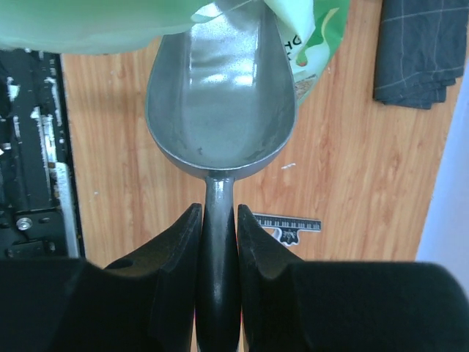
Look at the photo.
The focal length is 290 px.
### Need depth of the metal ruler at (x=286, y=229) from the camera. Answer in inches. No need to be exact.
That's 18 inches.

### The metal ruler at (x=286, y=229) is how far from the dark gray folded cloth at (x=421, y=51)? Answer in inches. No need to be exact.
Around 14 inches, point to point.

